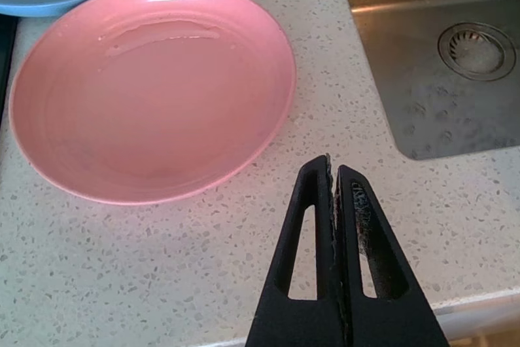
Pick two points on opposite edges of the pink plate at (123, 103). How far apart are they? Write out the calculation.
Actual size: about 20.2 cm
Opposite edges: (20, 147), (286, 36)
Apparent size = sqrt((286 - 20)^2 + (147 - 36)^2) = 288 px
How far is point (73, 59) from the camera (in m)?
0.343
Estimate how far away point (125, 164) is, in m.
0.306
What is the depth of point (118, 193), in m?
0.276
